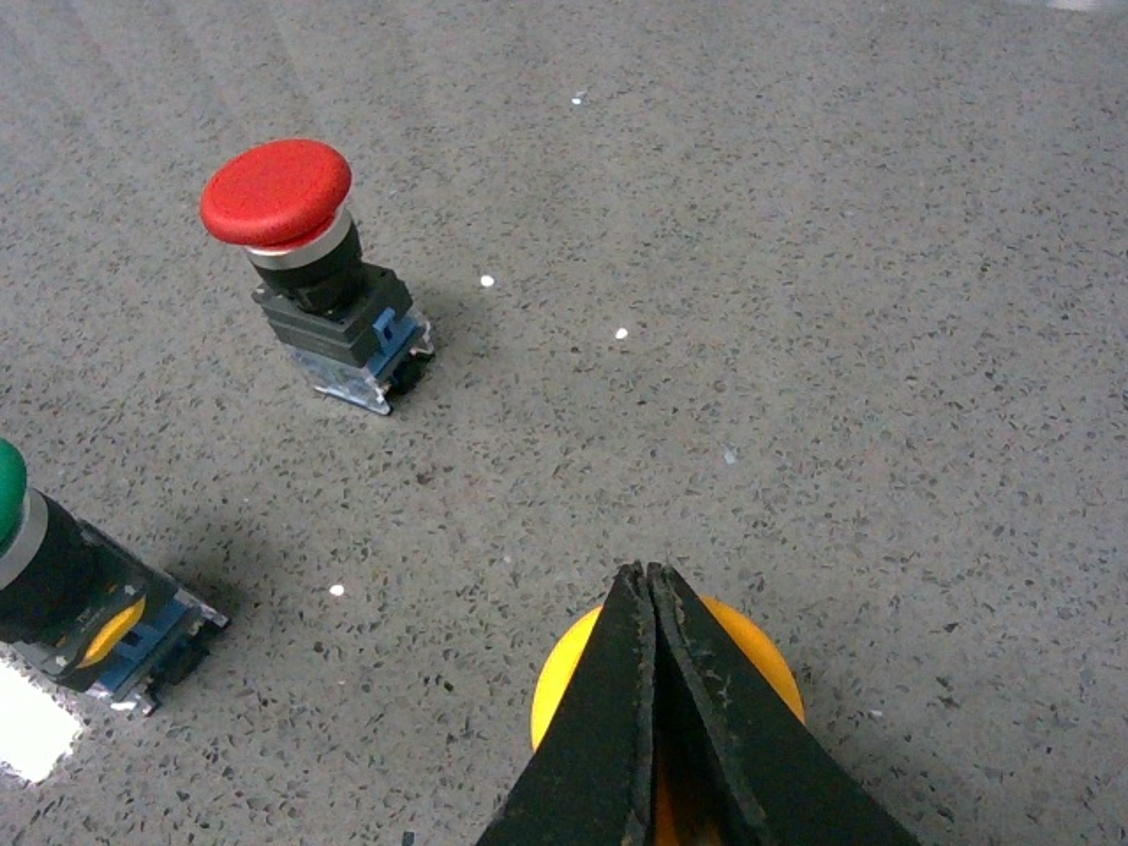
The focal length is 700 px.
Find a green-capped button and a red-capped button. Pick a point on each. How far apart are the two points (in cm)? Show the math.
Green-capped button: at (13, 467), depth ≈ 13.9 cm
Red-capped button: at (275, 194), depth ≈ 17.6 cm
Offset in the image plane ≈ 7.7 cm
Depth offset = 17.6 - 13.9 = 3.7 cm
Total distance = sqrt(offset in the image plane^2 + depth offset^2) = sqrt(7.7^2 + 3.7^2) = 8.5 cm
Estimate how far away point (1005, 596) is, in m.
0.172
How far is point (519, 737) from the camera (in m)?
0.168
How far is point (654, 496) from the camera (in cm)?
19.9
